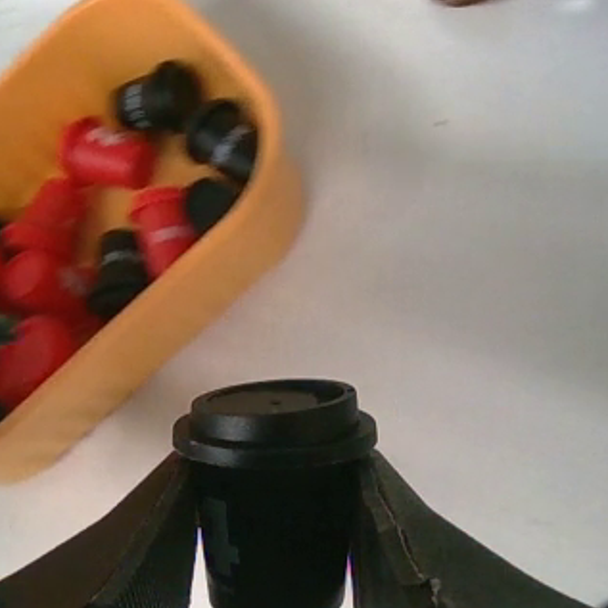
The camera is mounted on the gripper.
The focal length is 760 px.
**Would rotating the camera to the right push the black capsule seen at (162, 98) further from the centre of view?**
yes

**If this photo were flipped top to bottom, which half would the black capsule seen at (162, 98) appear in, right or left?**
left

